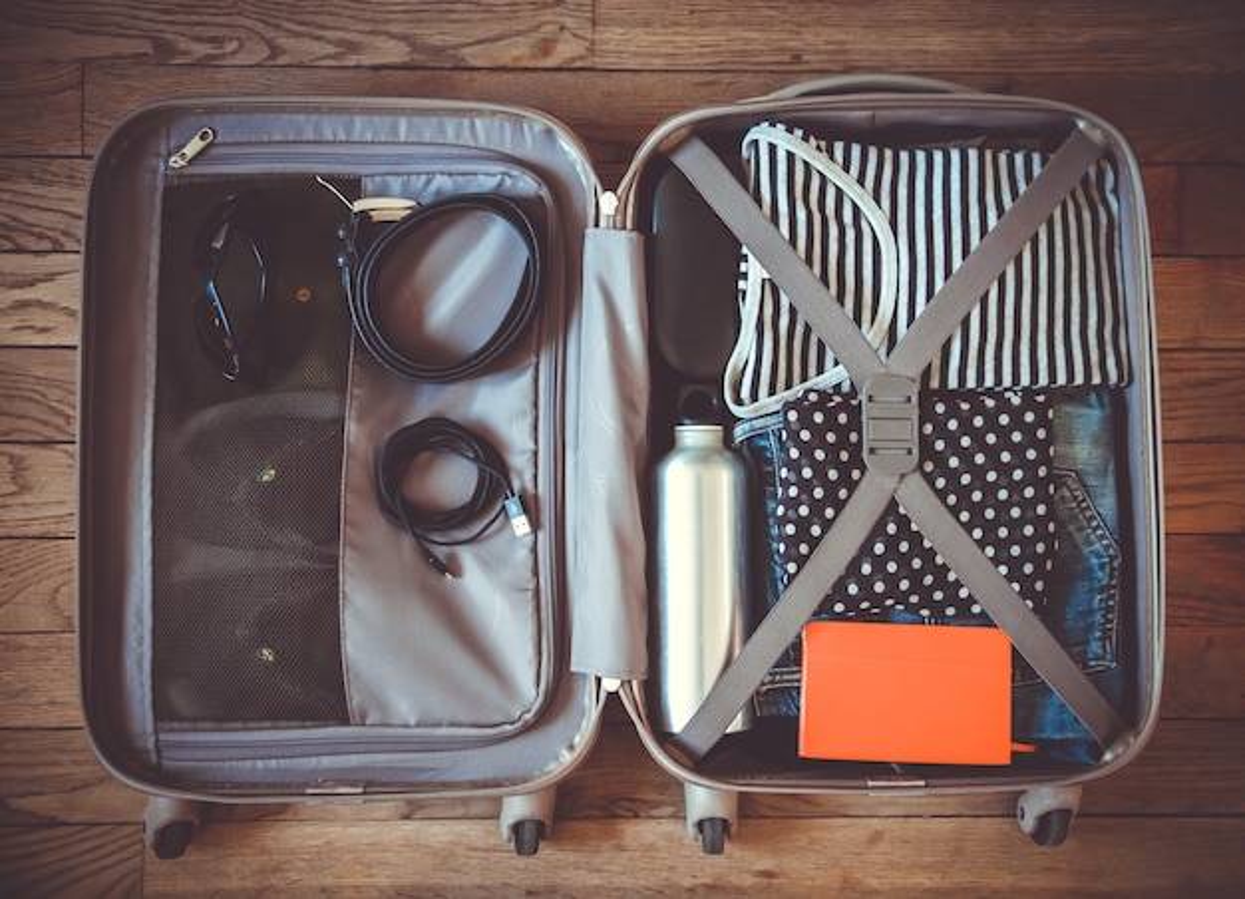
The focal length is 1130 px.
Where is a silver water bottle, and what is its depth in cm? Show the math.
Pixel: (697, 575)
Endpoints: (677, 730), (709, 424)
Size in pixels = sqrt((709 - 677)^2 + (730 - 424)^2) = 308 px
Physical size ≈ 21.2 cm
Distance = focal length * physical size / size in pixels = 1130 * 21.2 / 308 = 77.8 cm
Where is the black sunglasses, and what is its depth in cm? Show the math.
Pixel: (233, 289)
Endpoints: (231, 195), (235, 378)
Size in pixels = sqrt((235 - 231)^2 + (378 - 195)^2) = 183 px
Physical size ≈ 12.5 cm
Distance = focal length * physical size / size in pixels = 1130 * 12.5 / 183 = 77.2 cm
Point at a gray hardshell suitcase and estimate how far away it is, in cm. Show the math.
Pixel: (571, 412)
Endpoints: (86, 476), (1152, 396)
Size in pixels = sqrt((1152 - 86)^2 + (476 - 396)^2) = 1069 px
Physical size ≈ 74.4 cm
Distance = focal length * physical size / size in pixels = 1130 * 74.4 / 1069 = 78.6 cm
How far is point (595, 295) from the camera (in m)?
0.779
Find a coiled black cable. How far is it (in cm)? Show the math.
Pixel: (404, 229)
Endpoints: (351, 309), (541, 257)
Size in pixels = sqrt((541 - 351)^2 + (309 - 257)^2) = 197 px
Physical size ≈ 13.4 cm
Distance = focal length * physical size / size in pixels = 1130 * 13.4 / 197 = 76.9 cm
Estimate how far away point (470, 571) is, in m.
0.796
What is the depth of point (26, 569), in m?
0.898
